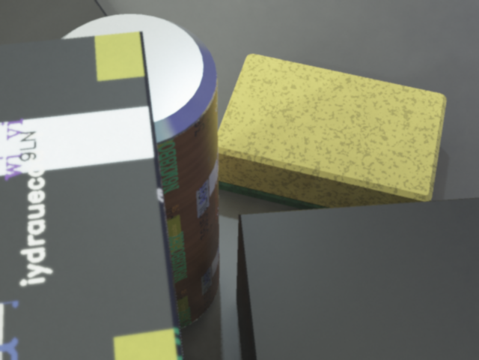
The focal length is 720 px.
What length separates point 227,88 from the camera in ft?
1.25

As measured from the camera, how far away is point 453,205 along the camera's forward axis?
0.847ft

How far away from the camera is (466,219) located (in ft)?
0.84

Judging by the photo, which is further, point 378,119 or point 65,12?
point 65,12

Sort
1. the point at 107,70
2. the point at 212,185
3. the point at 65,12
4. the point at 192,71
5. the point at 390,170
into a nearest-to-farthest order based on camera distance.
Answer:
1. the point at 107,70
2. the point at 192,71
3. the point at 212,185
4. the point at 390,170
5. the point at 65,12

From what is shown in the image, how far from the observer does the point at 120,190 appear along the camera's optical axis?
127mm

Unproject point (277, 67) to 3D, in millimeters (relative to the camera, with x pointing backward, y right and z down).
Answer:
(-349, 18, -55)

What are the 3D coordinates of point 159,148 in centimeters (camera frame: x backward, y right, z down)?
(-19.9, -2.2, -0.9)

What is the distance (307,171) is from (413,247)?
0.257 feet

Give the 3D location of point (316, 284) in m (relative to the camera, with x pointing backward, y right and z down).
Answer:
(-0.239, 0.026, 0.035)

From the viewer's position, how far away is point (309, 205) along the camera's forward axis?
334 millimetres

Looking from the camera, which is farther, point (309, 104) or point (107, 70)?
point (309, 104)

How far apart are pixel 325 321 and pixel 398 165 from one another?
108 mm

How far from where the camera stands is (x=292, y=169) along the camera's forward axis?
0.32m

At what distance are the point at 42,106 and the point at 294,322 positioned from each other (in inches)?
4.88

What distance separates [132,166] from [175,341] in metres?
0.04

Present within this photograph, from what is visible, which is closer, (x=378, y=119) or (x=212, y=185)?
(x=212, y=185)

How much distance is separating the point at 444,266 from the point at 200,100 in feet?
0.34

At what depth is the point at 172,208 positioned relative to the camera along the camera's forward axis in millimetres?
225

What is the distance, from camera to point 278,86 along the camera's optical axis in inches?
13.45

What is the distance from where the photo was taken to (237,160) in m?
0.32

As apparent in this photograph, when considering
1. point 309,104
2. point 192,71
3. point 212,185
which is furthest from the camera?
point 309,104
